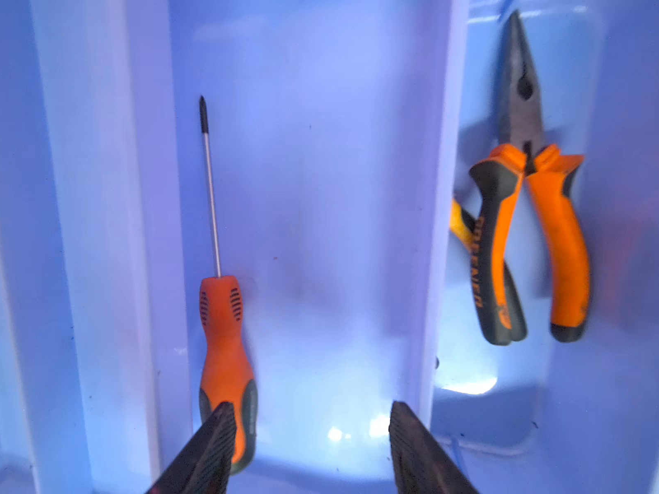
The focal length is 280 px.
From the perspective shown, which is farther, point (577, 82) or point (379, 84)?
point (577, 82)

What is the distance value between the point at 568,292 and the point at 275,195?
0.512 ft

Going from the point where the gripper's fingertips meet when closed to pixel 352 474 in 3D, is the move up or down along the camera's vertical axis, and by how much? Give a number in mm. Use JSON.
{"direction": "down", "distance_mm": 47}

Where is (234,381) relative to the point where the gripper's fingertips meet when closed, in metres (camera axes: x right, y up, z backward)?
(-0.034, 0.001, -0.022)

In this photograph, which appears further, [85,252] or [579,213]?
[579,213]

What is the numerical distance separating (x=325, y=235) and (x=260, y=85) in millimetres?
64

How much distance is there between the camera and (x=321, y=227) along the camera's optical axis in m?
0.118

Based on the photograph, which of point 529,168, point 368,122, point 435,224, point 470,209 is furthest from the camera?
point 470,209

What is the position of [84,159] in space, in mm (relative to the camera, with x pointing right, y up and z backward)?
(-89, 30, -96)

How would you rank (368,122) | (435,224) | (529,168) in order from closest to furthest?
(435,224) < (368,122) < (529,168)

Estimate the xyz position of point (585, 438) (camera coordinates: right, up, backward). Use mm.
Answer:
(130, -92, -145)

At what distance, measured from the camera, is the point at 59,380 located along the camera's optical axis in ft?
0.339

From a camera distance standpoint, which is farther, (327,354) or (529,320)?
(529,320)

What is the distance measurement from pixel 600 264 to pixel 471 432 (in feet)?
0.418

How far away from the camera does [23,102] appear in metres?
0.091

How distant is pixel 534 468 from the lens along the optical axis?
0.176 metres

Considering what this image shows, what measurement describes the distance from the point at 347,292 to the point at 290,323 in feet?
0.100

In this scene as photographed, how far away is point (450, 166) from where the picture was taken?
8.5cm

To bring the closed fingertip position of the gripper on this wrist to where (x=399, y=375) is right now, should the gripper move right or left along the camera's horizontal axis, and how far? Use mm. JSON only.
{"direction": "right", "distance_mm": 36}

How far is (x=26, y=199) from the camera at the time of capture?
93mm

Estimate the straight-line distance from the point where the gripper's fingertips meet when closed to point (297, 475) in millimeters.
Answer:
69

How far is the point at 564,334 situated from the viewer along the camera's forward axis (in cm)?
15.0

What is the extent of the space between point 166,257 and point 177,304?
16 mm

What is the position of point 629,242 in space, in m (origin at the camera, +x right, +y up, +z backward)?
(0.132, 0.002, -0.131)

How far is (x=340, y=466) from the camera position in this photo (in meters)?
0.130

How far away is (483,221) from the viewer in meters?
0.148

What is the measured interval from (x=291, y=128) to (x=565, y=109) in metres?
0.152
